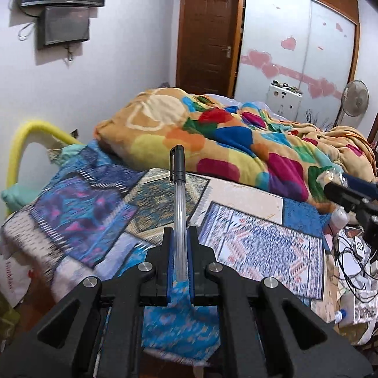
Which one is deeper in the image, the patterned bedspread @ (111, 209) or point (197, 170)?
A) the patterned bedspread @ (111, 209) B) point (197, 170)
B
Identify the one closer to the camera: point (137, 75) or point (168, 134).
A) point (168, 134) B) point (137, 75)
A
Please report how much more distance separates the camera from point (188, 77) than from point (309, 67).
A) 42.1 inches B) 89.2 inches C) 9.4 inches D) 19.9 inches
A
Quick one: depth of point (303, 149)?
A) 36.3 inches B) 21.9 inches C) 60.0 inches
B
